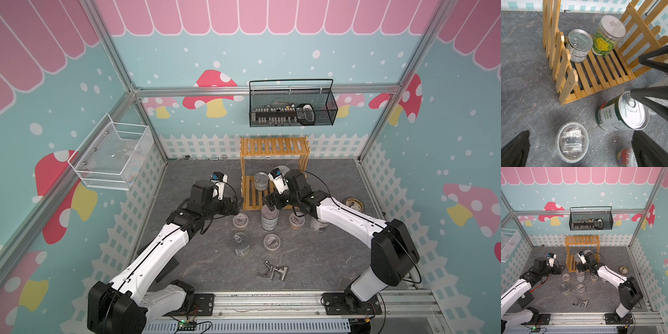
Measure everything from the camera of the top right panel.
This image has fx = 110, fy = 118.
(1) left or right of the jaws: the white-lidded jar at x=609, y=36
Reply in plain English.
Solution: In the photo, the white-lidded jar at x=609, y=36 is found to the right of the gripper.
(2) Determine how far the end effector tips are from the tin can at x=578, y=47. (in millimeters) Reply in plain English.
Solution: Straight-line range from the fingertips to the tin can at x=578, y=47: 242 mm.
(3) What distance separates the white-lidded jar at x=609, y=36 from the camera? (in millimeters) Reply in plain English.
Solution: In this image, the depth of the white-lidded jar at x=609, y=36 is roughly 309 mm.
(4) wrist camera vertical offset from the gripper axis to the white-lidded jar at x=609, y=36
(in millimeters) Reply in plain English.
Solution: The up/down offset of the white-lidded jar at x=609, y=36 from the tool axis, in the gripper's frame, is 44 mm up.
